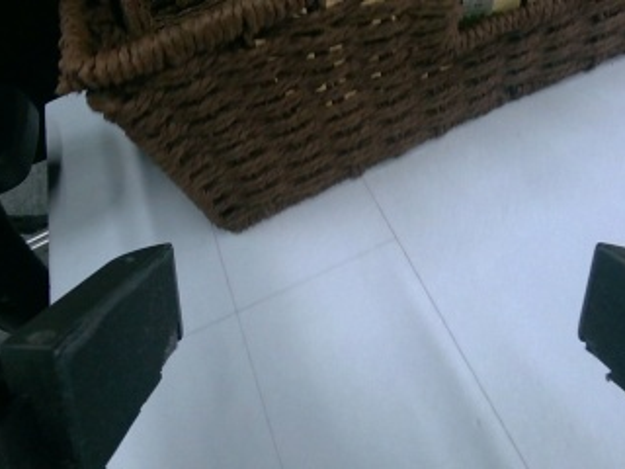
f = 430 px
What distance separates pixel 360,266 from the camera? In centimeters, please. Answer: About 21.9 cm from the camera.
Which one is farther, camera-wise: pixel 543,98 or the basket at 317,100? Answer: Probably pixel 543,98.
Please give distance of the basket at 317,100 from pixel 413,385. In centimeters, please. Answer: They're about 13.6 cm apart.
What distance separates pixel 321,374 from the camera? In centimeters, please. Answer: Depth: 19.7 cm.
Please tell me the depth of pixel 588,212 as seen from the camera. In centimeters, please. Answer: It's roughly 20.0 cm from the lens.
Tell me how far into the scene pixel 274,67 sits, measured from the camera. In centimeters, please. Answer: The camera is 17.1 cm from pixel 274,67.
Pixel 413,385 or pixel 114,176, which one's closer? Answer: Pixel 413,385 is in front.
